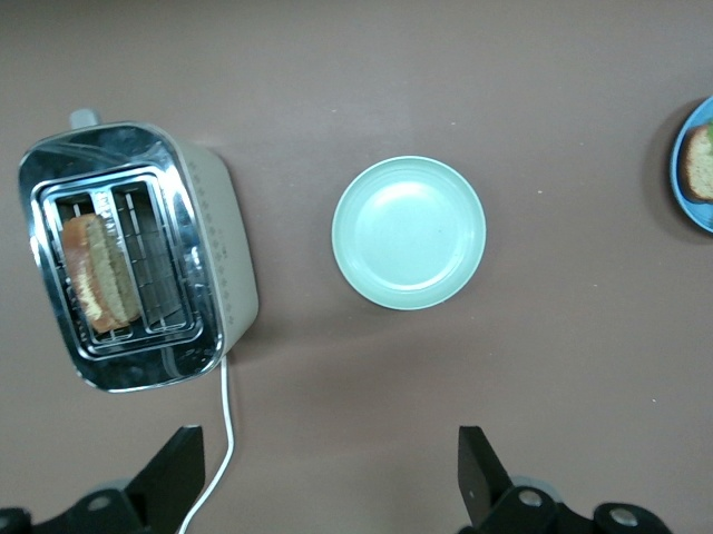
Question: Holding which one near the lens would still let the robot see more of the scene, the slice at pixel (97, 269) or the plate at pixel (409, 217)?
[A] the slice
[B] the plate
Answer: [A] the slice

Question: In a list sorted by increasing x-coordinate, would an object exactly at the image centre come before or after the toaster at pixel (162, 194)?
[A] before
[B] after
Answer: [B] after

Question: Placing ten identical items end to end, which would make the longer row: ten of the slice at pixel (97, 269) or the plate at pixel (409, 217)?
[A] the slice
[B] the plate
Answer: [B] the plate

